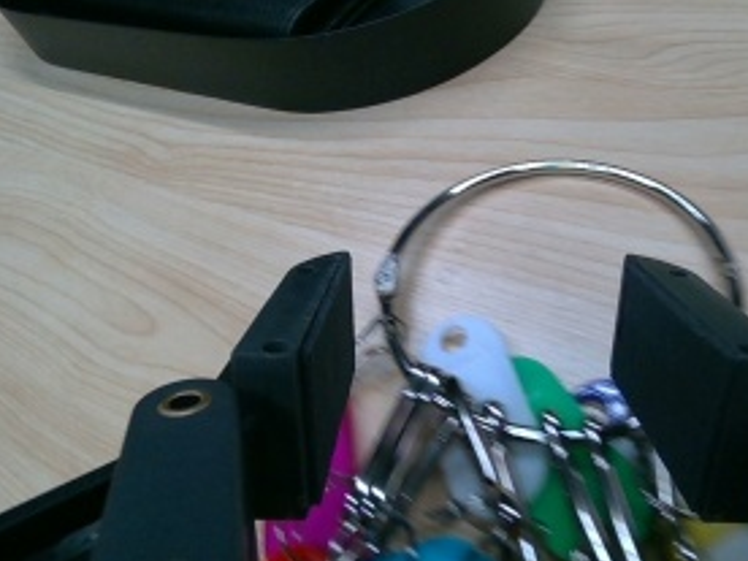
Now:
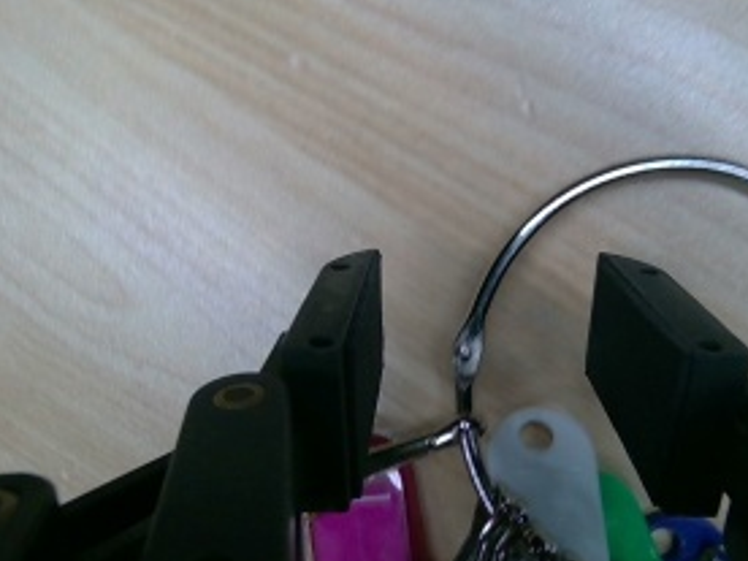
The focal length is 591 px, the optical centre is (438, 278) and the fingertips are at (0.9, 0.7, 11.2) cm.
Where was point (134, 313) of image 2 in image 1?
[158, 336]
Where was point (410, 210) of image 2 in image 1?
[356, 237]
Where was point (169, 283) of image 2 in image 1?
[188, 313]
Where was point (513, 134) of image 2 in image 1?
[422, 186]
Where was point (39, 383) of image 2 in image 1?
[73, 398]
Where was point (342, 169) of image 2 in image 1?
[312, 227]
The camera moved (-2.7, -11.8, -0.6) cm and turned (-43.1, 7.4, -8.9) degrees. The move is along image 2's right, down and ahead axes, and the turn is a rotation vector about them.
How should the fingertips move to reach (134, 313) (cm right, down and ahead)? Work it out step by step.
Same point in image 1: (158, 336)
Lens distortion: small
Without the rotation = (158, 336) rotated by (43.1, -7.4, 8.9) degrees = (-16, -275)
Shift in y = -275 - 313 = -588 px
Pixels from centre = -275 - 278 = -553 px
Depth = (focal length * move down - pixels from centre * move ahead) / shift = (591 * (-11.8) - (-553) * (-0.6)) / (-588) = (-6973.8 - 331.8) / (-588) = -7305.6 / (-588) = 12.4 cm
Right of the camera = (x - centre x) * depth / focal length = (134 - 438) * 12.4 / 591 = -6.4 cm
Down from the camera = (y - centre y) * depth / focal length = (313 - 278) * 12.4 / 591 = 0.7 cm
From the fingertips = (right, down, depth) - fingertips = (-6.4, 0.7, 12.4) - (0.9, 0.7, 11.2) = (-7.3, 0.0, 1.2) cm
Between the fingers? no
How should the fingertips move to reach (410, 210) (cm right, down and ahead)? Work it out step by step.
Same point in image 1: (356, 237)
Lens distortion: small
Without the rotation = (356, 237) rotated by (43.1, -7.4, 8.9) degrees = (271, -402)
Shift in y = -402 - 210 = -612 px
Pixels from centre = -402 - 278 = -680 px
Depth = (focal length * move down - pixels from centre * move ahead) / shift = (591 * (-11.8) - (-680) * (-0.6)) / (-612) = (-6973.8 - 408) / (-612) = -7381.8 / (-612) = 12.1 cm
Right of the camera = (x - centre x) * depth / focal length = (410 - 438) * 12.1 / 591 = -0.6 cm
Down from the camera = (y - centre y) * depth / focal length = (210 - 278) * 12.1 / 591 = -1.4 cm
From the fingertips = (right, down, depth) - fingertips = (-0.6, -1.4, 12.1) - (0.9, 0.7, 11.2) = (-1.5, -2.1, 0.9) cm
Between the fingers? maybe
